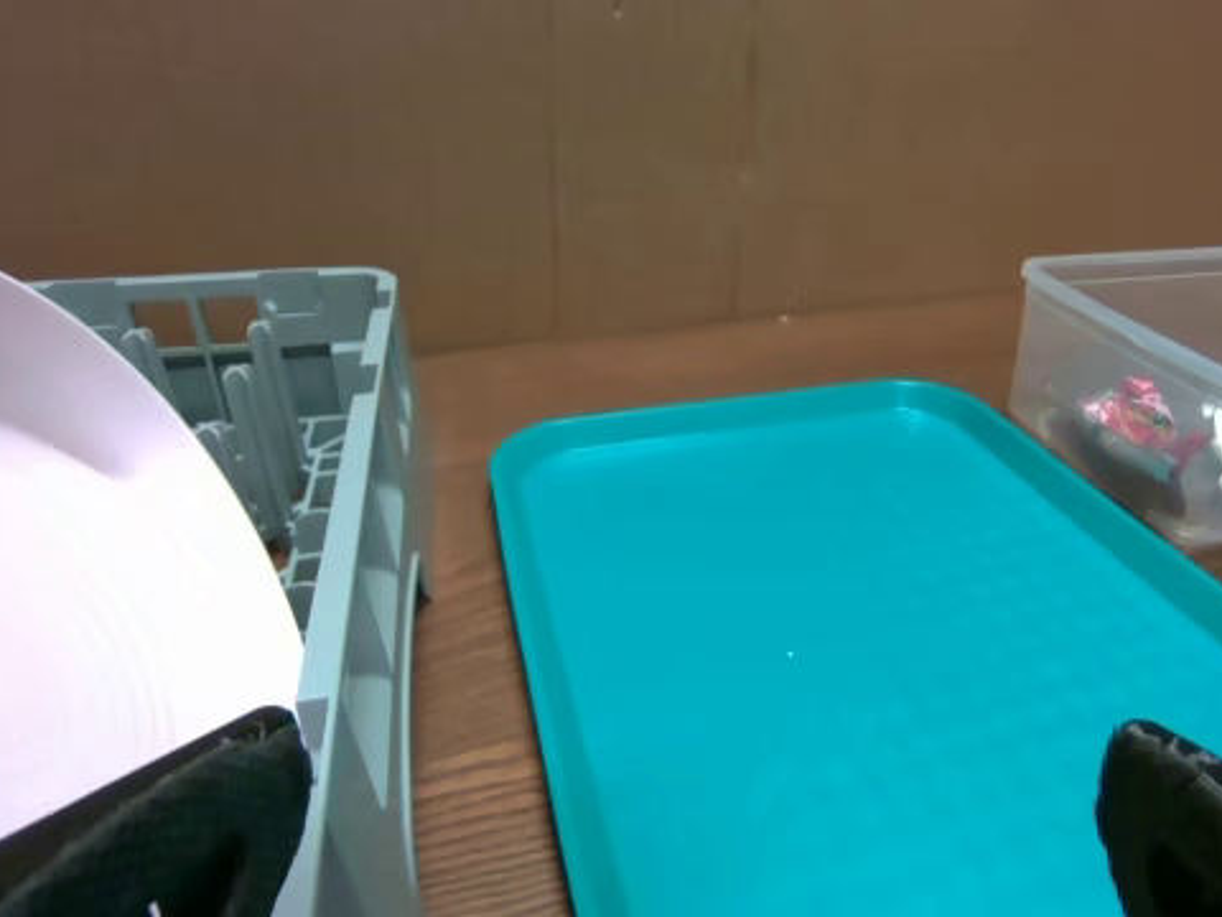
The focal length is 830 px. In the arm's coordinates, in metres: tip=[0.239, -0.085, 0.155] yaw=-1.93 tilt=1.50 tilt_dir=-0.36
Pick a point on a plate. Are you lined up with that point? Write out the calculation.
Plate: pixel (44, 561)
Going straight down, the gripper lands: below the picture
Offset right in the picture ≈ -0.152 m
Offset up in the picture ≈ 0.087 m
Picture right, in the arm's axes = (cos(yaw), sin(yaw)) = (cos(-1.93), sin(-1.93)) = (-0.352, -0.936)
Picture up, in the arm's axes = (-sin(yaw), cos(yaw)) = (0.936, -0.352)
Move = offset right × picture right + offset up × picture up = -0.152 × (-0.352, -0.936) + 0.087 × (0.936, -0.352) = (0.135, 0.112) m
New position = tip + move = (0.239, -0.085) + (0.135, 0.112) = (0.374, 0.027) m
Distance to move = √(0.135² + 0.112²) = 0.175 m
Lined up (within 0.02 m)? 0.175 ≥ 0.02, so no
